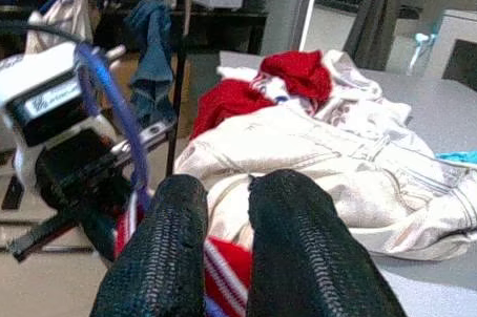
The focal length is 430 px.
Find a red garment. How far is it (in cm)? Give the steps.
Position in the image: (301, 69)
Endpoints: (265, 59), (330, 80)
Size in the image = sqrt((330 - 265)^2 + (80 - 59)^2) = 68 px
True size ≈ 13.7 cm
Distance = focal length * true size / size in the image = 430 * 13.7 / 68 = 86.6 cm
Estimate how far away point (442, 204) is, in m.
0.410
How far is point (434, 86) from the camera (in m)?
1.080
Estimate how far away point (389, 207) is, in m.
0.433
